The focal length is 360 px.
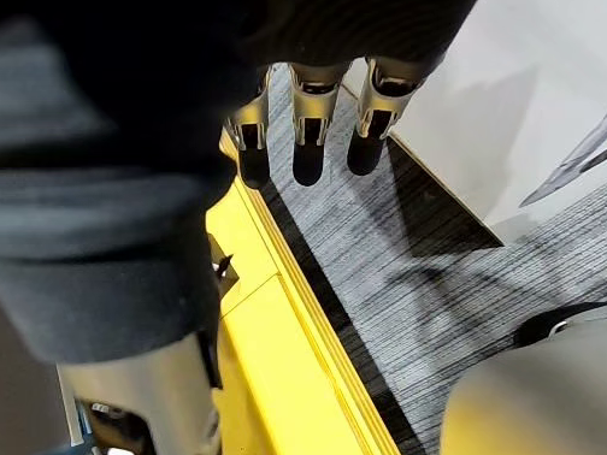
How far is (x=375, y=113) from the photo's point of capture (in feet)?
0.435

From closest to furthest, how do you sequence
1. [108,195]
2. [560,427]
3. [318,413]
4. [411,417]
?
[108,195], [560,427], [318,413], [411,417]

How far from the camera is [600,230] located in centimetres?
47.5

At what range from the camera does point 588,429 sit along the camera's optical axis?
0.146 metres

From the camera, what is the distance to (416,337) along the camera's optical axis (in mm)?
577

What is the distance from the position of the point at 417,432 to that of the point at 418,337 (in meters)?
0.147

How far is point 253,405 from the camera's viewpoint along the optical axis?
1.604ft

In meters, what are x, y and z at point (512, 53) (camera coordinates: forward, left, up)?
(0.156, -0.086, 0.072)

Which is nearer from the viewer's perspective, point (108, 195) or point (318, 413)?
point (108, 195)

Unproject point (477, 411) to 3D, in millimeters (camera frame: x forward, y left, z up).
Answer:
(181, -86, -91)

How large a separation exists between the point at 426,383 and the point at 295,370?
0.780 feet

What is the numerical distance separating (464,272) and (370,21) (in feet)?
1.780

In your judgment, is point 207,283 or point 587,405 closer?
point 207,283

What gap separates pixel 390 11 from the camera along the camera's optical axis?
6.6 cm

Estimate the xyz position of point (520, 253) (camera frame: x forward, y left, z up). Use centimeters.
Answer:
(51.5, -30.0, -3.6)

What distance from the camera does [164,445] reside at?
0.210 ft

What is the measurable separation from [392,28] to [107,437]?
0.091 meters

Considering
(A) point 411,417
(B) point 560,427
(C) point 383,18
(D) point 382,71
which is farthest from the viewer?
(A) point 411,417

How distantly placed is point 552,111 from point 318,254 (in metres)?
0.504

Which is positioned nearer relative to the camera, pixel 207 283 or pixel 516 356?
pixel 207 283

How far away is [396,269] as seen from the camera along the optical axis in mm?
602

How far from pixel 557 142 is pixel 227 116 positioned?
0.874ft

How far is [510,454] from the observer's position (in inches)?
5.86
